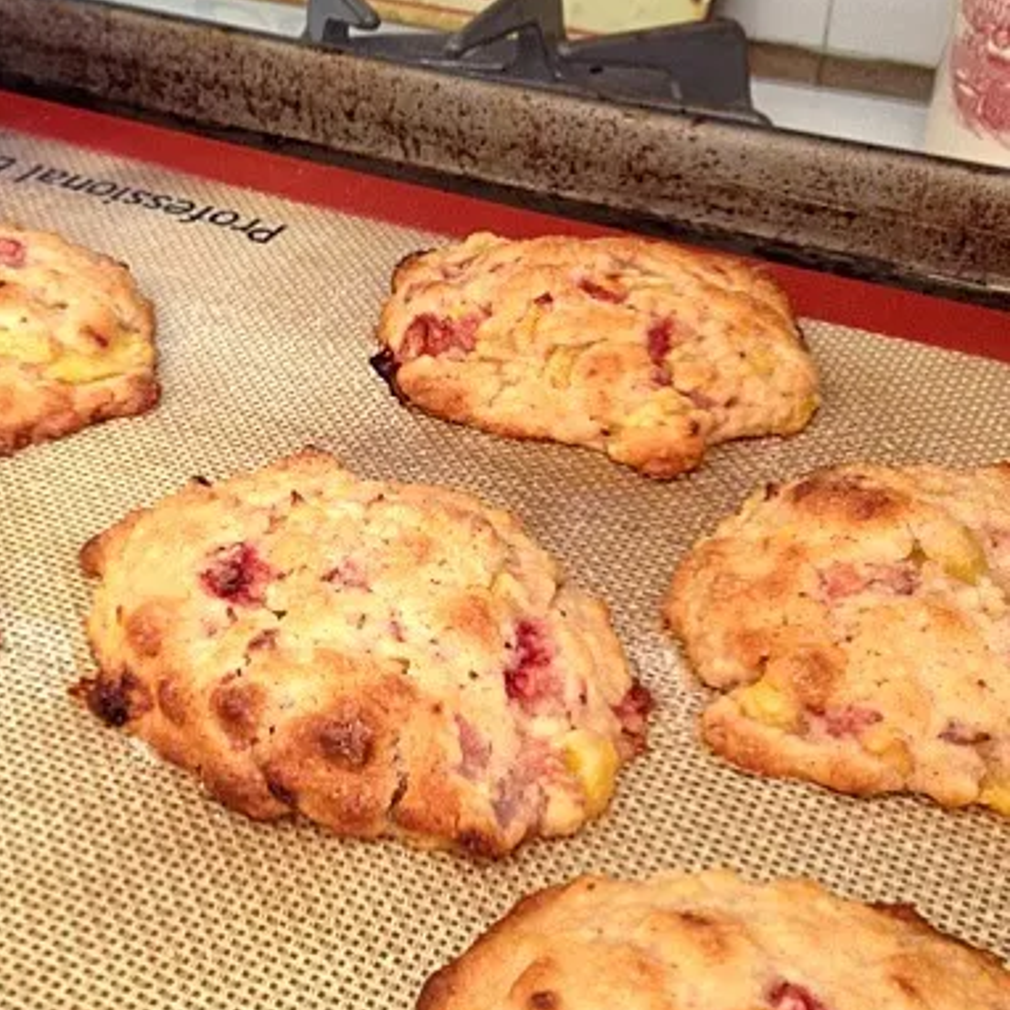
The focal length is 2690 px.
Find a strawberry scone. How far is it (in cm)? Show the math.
Location: (360, 657)
Edges: (85, 572), (641, 741)
Apparent size = sqrt((641 - 85)^2 + (741 - 572)^2) = 581 px
Actual size ≈ 9.0 cm
Distance = focal length * actual size / apparent size = 2690 * 9.0 / 581 = 41.7 cm
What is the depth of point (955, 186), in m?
0.48
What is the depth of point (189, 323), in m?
0.48
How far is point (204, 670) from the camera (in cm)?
41.6
